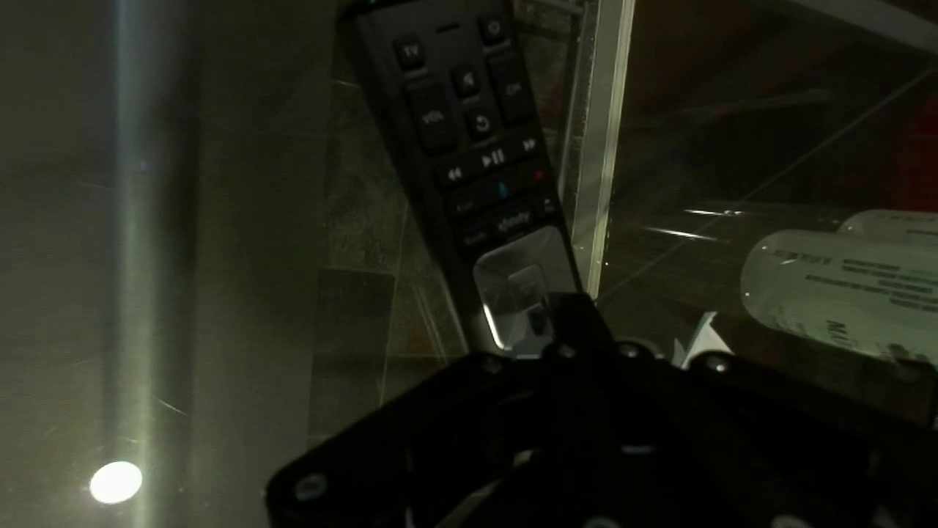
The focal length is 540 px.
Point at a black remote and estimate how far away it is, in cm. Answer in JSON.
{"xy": [431, 48], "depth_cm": 14.9}
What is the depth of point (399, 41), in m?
0.145
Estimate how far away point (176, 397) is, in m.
0.168
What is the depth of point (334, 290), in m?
0.182
